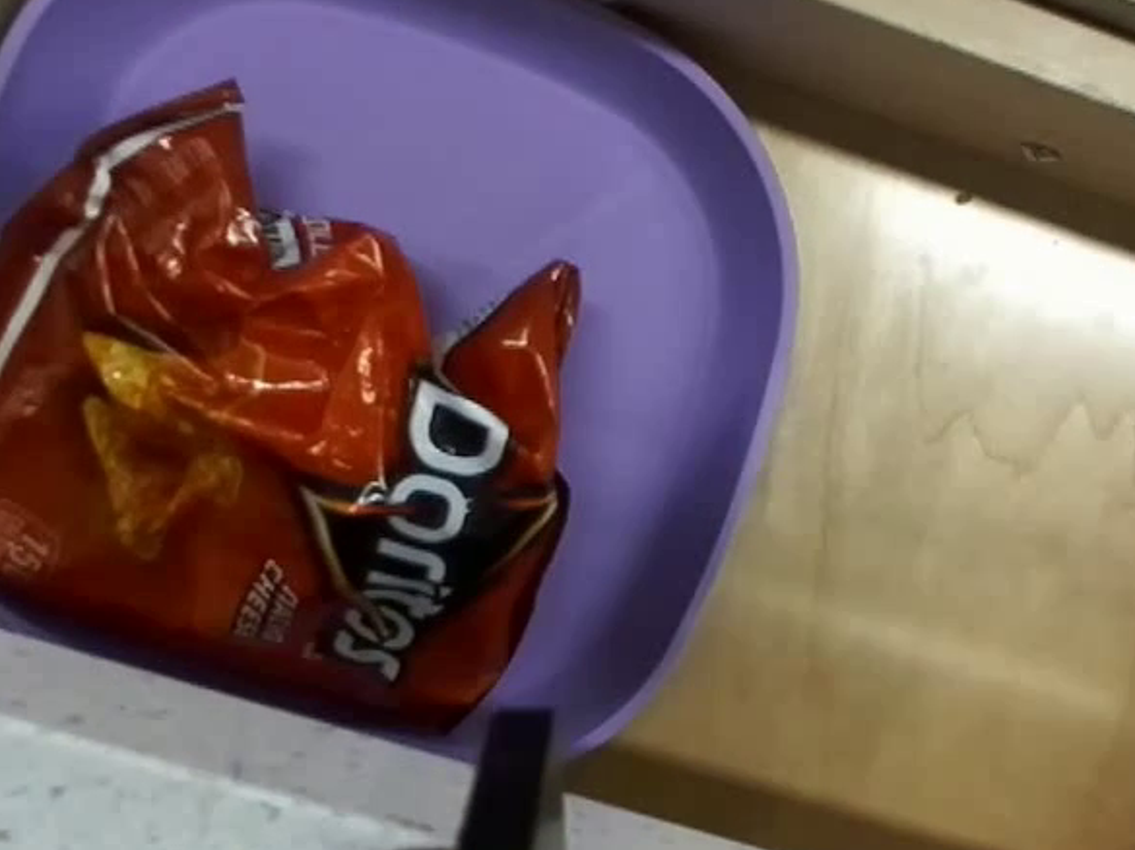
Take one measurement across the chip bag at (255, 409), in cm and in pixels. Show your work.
Physical size ≈ 10.0 cm
Opposite edges: (157, 649), (333, 219)
Size in the image = √((333 − 157)² + (649 − 219)²) = 465 px
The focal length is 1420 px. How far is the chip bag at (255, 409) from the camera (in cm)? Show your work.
Depth = focal length × physical size / size in the image = 1420 × 10.0 / 465 = 30.5 cm
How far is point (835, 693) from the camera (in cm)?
37.2
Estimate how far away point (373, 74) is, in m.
0.33
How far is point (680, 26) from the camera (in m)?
0.31
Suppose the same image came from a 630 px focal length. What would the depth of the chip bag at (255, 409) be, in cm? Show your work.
Depth = focal length × physical size / size in the image = 630 × 10.0 / 465 = 13.5 cm
